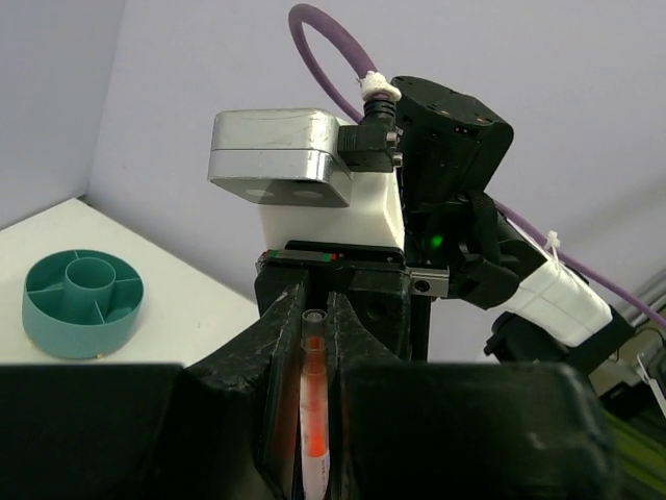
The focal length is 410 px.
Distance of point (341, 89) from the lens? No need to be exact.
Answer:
The depth is 66 cm.
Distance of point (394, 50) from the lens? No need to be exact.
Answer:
The depth is 61 cm.
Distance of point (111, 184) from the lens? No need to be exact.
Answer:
The depth is 85 cm.
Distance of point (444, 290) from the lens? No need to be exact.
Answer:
The depth is 16 cm.
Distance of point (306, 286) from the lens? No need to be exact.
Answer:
The depth is 16 cm.
